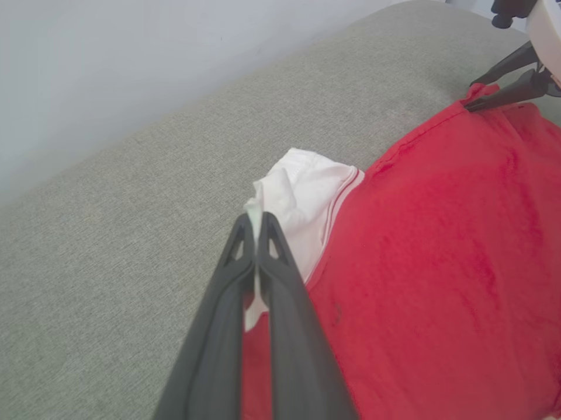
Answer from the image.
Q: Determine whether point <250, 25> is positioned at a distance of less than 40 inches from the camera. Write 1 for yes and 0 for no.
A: 1
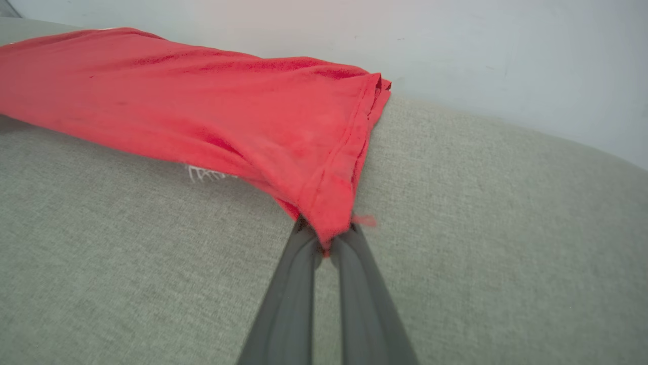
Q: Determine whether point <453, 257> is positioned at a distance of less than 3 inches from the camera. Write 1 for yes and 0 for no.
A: 0
